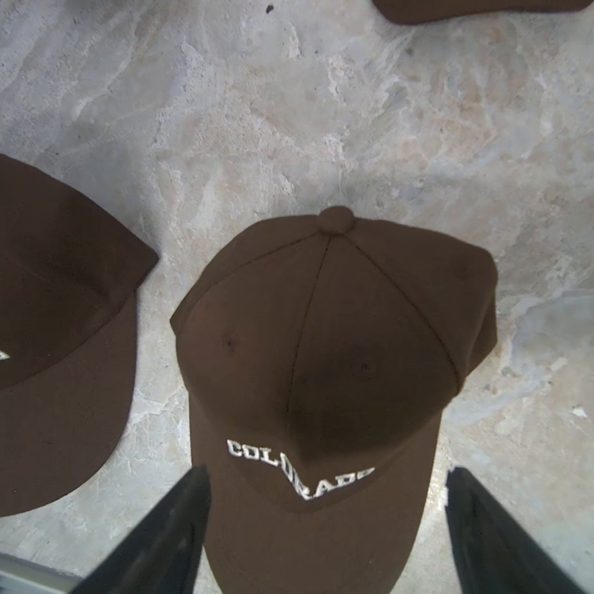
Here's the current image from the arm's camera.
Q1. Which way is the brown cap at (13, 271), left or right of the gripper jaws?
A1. Left.

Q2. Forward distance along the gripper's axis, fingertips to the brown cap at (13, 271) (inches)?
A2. 3.9 inches.

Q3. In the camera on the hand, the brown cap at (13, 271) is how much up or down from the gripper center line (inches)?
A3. Up: 0.8 inches.

